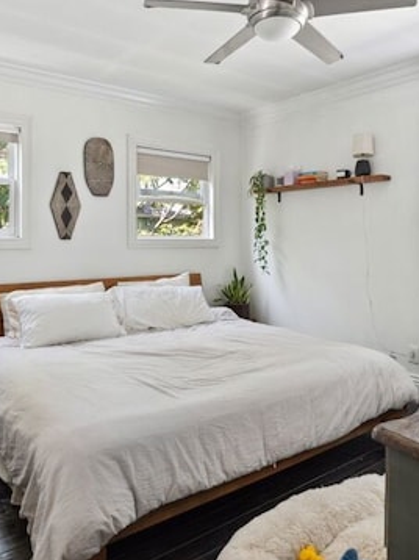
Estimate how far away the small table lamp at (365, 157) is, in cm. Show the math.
Edges: (363, 132), (363, 176)
Real size ≈ 35.6 cm
Size in the image = 176 - 132 = 44 px
Focal length ≈ 470 px
Depth = focal length × real size / size in the image = 470 × 35.6 / 44 = 380.3 cm
